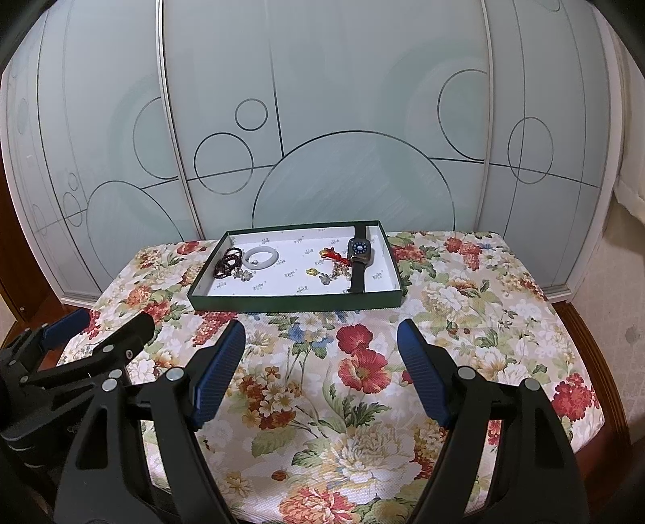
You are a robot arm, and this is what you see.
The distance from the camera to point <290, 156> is 484 mm.
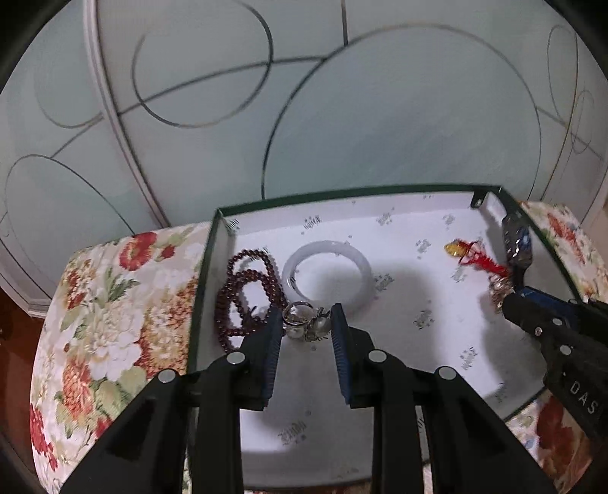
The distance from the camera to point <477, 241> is 193 mm.
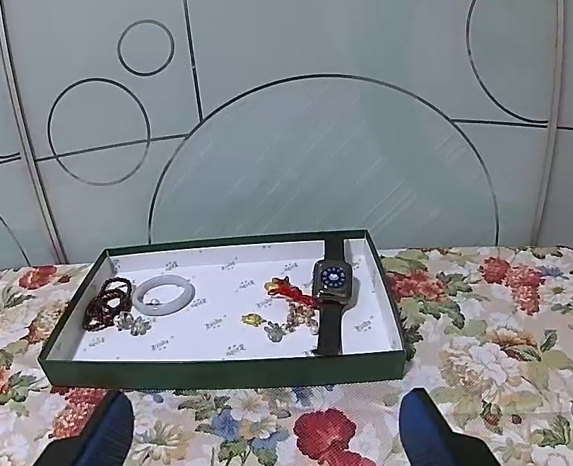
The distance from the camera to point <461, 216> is 569 mm.
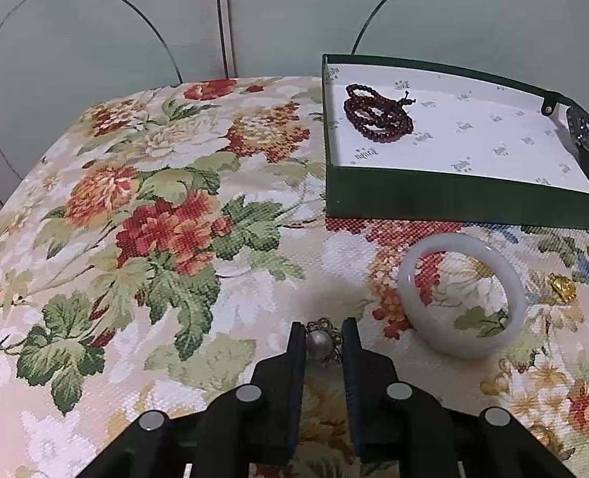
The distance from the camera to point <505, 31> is 273 mm.
